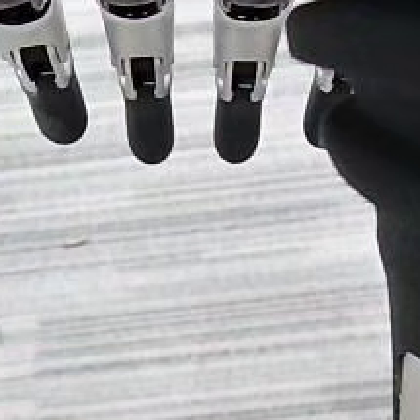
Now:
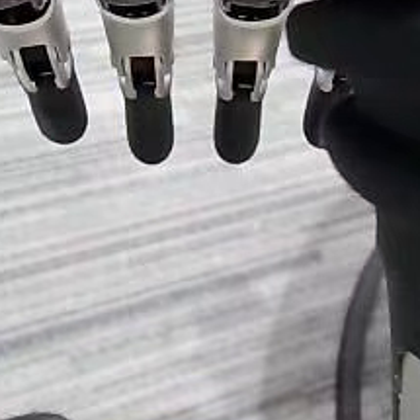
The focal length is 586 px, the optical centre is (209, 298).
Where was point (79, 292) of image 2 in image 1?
out of view
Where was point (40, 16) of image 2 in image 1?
on the gripper
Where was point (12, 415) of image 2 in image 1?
out of view
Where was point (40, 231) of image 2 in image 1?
[296, 372]
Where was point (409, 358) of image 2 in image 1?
on the gripper
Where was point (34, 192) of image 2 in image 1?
[295, 330]
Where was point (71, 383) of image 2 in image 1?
out of view
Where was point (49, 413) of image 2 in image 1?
out of view
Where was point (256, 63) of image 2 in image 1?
on the gripper
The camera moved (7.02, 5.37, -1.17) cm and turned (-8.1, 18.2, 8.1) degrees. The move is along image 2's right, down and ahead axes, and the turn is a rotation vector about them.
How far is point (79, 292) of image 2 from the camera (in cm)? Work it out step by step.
In image 1: out of view, so can't triangulate
Depth ≈ 54.1 cm
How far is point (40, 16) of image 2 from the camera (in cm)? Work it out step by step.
In image 1: it moves with the camera, so can't triangulate
Depth ≈ 12.7 cm
